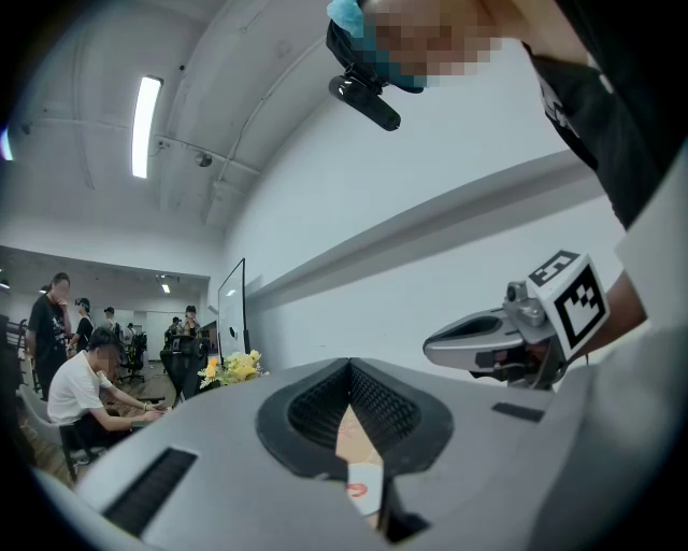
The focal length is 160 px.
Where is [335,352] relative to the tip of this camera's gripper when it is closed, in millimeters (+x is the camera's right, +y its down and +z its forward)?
(-72, 400, 807)

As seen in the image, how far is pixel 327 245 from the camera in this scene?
0.801m

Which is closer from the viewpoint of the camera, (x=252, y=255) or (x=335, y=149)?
(x=335, y=149)

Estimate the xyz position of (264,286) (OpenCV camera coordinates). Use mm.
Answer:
(-658, 83, 1226)

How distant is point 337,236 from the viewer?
76.7cm

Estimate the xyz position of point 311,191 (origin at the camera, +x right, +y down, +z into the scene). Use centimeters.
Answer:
(-22.6, -54.6, 95.4)

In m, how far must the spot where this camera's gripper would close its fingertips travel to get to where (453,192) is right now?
0.616

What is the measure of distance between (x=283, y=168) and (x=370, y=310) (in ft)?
4.798

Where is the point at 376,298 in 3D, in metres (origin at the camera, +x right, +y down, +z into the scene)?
(0.146, 0.108, 0.778)

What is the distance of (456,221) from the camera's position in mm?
570

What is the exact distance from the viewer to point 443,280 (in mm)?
595

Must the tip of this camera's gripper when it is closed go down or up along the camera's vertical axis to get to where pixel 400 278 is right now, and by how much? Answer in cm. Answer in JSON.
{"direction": "up", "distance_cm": 4.6}

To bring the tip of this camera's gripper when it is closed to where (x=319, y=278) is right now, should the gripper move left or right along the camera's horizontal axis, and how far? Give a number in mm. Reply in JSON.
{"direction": "left", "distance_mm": 182}

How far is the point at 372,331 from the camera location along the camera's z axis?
77.9 centimetres

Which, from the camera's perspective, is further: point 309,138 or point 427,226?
point 309,138

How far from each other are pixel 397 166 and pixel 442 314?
643 mm

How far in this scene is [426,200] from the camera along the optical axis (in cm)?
51.2

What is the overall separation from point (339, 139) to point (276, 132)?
1084 mm

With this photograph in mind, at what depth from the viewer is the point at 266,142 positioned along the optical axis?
140.3 cm

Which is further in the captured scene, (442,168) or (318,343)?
(318,343)

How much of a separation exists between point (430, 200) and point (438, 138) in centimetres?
30.0

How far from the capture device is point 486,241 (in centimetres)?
49.6

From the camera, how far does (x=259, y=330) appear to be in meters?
1.589

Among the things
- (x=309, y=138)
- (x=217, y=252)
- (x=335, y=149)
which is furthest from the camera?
(x=217, y=252)

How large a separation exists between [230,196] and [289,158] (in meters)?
1.419

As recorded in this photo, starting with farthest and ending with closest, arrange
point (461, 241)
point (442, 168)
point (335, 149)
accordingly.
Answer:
point (335, 149) → point (461, 241) → point (442, 168)

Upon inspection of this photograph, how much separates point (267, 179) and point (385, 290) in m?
1.716
